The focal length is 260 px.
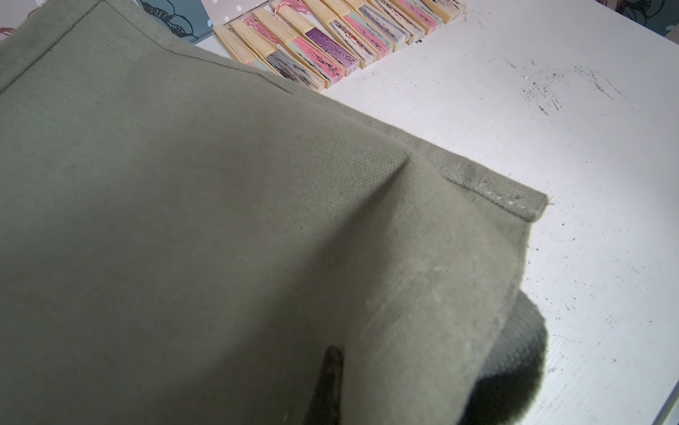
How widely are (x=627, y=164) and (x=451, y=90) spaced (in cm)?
23.5

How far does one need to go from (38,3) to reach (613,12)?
846mm

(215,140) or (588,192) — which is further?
(588,192)

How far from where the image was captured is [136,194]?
0.136m

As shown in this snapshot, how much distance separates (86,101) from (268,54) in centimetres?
29.9

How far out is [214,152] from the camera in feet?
0.456

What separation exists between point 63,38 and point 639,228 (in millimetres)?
548

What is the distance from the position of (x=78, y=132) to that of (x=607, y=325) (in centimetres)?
46.5

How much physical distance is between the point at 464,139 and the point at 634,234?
0.211 metres

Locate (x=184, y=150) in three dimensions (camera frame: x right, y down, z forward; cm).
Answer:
(-8.4, -3.2, 14.4)

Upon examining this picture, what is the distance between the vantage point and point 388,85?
15.32 inches

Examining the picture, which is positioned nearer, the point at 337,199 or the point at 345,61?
the point at 337,199

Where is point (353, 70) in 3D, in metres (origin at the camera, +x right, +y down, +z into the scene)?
(0.021, -0.201, 0.397)

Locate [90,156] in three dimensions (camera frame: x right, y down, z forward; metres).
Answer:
(-0.140, -0.030, 0.150)

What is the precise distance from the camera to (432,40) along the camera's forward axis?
421mm

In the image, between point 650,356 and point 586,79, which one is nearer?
point 650,356

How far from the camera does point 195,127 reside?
149mm

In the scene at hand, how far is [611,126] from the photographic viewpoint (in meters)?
0.351

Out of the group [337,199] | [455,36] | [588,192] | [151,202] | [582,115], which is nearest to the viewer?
[337,199]

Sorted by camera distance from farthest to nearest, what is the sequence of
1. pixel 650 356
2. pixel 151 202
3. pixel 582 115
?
pixel 582 115, pixel 650 356, pixel 151 202

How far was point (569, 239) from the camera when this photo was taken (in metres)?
0.299

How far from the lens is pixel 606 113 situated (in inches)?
14.12

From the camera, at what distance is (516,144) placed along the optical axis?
346 millimetres
